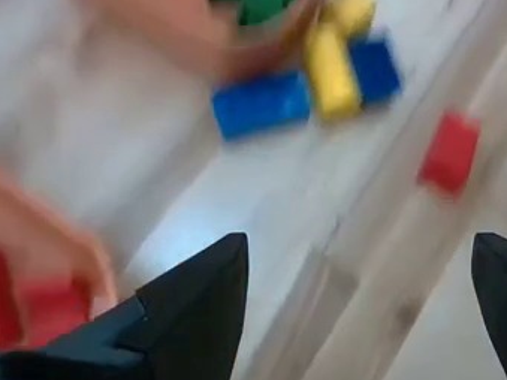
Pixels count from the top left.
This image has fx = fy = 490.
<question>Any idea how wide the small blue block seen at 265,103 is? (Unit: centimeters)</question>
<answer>3.5</answer>
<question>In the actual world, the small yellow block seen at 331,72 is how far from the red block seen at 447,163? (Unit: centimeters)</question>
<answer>10.1</answer>
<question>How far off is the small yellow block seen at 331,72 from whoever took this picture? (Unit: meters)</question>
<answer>0.334</answer>
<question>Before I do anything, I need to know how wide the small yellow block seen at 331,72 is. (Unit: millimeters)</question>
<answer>30</answer>
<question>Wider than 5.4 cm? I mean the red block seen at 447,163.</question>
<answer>no</answer>
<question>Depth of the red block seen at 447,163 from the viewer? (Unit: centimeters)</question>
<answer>32.9</answer>
